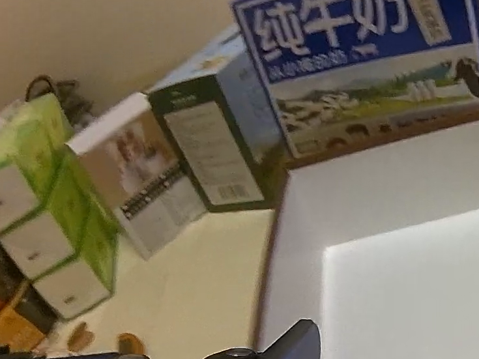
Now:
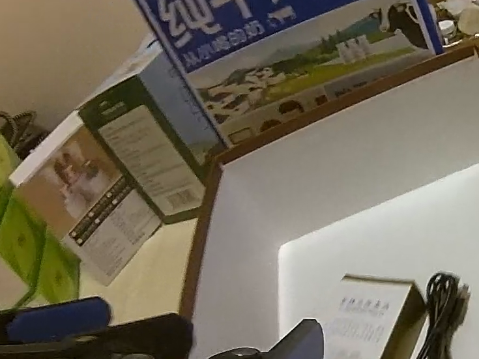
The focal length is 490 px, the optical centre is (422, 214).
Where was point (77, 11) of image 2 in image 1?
out of view
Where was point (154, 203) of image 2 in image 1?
[203, 191]
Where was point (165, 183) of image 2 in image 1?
[219, 175]
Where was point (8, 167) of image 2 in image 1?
[61, 132]
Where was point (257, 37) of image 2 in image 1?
[340, 65]
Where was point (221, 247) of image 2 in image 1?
[287, 242]
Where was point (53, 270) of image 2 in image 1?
[95, 237]
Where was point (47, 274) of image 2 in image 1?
[90, 240]
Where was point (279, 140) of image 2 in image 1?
[344, 157]
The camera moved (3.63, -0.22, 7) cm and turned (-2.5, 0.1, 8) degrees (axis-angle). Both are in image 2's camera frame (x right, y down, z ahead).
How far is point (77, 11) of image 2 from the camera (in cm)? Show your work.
Match in image 1: out of view, so can't triangulate
Depth ≈ 90.6 cm
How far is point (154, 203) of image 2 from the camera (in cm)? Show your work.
Match in image 1: (203, 191)
Lens distortion: too large to triangulate
Depth ≈ 57.0 cm
